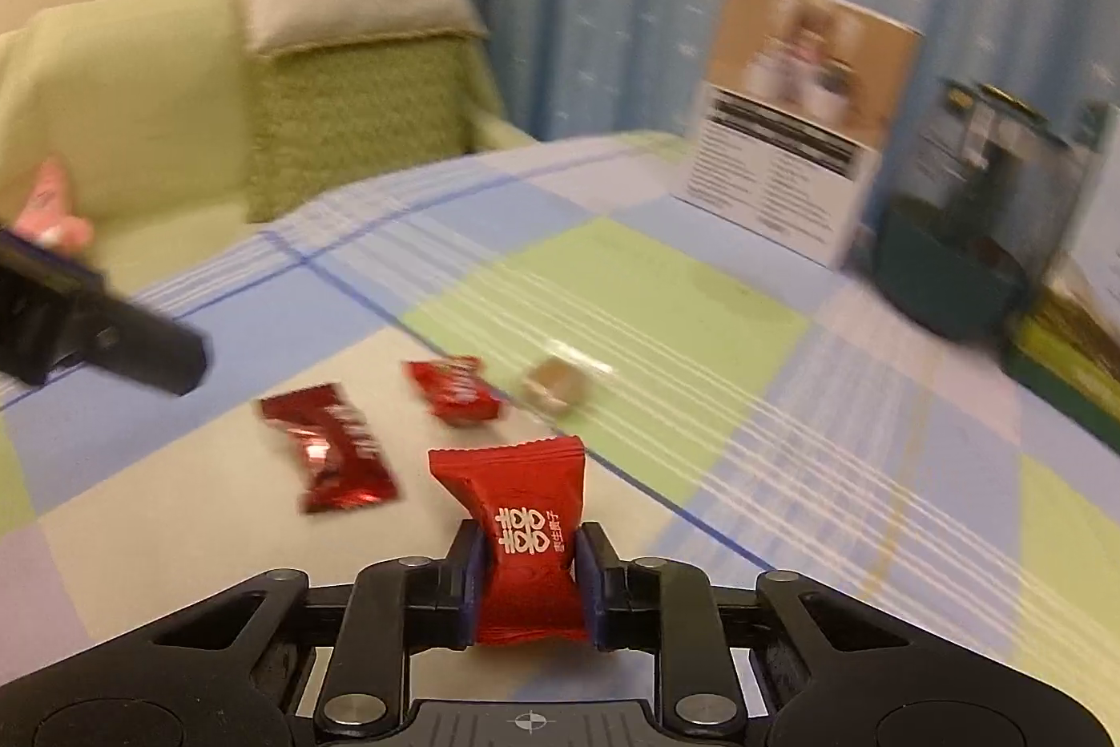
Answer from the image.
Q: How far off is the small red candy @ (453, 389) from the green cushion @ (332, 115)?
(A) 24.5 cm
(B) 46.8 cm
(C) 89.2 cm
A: C
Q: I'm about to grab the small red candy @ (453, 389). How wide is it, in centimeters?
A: 2.0 cm.
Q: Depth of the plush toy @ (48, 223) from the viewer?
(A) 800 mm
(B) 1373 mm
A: A
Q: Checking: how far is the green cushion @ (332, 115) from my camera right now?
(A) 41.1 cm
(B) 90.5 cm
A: B
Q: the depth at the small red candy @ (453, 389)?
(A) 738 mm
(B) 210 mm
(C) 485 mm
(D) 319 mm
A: B
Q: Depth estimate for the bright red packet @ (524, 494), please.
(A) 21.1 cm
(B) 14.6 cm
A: B
